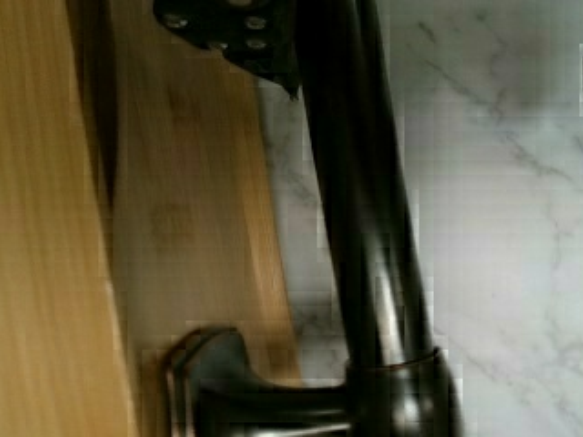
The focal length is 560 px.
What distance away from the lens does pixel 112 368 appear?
102 mm

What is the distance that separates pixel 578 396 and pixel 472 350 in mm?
42

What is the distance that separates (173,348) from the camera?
13.3 cm

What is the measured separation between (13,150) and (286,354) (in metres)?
0.13

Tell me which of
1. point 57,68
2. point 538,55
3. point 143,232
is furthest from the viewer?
point 538,55

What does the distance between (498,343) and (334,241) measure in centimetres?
11.1

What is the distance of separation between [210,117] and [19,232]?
9.0 cm

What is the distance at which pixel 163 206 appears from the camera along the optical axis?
0.14 meters

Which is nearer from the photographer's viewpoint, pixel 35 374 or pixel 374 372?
pixel 35 374

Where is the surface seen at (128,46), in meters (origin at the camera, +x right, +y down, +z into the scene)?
(-0.039, -0.041, 0.137)

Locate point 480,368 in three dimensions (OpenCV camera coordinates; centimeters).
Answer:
(7.3, 5.8, 21.4)

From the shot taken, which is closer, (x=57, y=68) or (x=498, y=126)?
(x=57, y=68)

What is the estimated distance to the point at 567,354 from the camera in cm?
20.7

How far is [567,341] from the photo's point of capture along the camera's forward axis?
0.21 meters

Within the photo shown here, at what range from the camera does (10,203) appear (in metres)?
0.10

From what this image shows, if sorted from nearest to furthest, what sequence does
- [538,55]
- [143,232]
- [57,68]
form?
[57,68], [143,232], [538,55]

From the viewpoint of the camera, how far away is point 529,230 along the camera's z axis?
209mm

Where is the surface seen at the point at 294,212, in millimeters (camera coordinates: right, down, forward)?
(1, -3, 228)

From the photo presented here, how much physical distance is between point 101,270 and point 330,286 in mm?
135

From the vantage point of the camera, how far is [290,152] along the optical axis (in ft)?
0.75

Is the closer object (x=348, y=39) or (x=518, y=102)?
(x=348, y=39)

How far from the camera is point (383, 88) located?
0.14 metres

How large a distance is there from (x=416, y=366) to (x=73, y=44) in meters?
0.10
